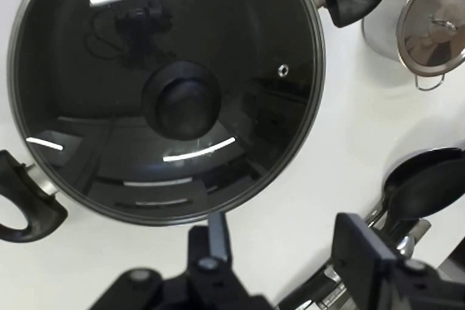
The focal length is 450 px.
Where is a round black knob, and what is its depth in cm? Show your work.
Location: (182, 91)
Edge pixels: (178, 140), (184, 61)
Apparent size = √((184 − 178)² + (140 − 61)²) = 79 px
Actual size ≈ 5.2 cm
Depth = focal length × actual size / apparent size = 450 × 5.2 / 79 = 29.6 cm
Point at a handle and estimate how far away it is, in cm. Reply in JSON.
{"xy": [0, 177], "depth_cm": 36.0}
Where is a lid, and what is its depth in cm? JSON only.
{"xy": [446, 12], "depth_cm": 41.5}
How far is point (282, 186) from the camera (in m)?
0.54
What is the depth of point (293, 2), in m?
0.32
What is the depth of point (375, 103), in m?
0.51
